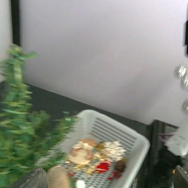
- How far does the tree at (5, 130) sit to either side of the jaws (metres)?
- Probably 0.083 metres left.
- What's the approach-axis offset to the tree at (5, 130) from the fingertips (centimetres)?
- Around 5.6 centimetres forward.
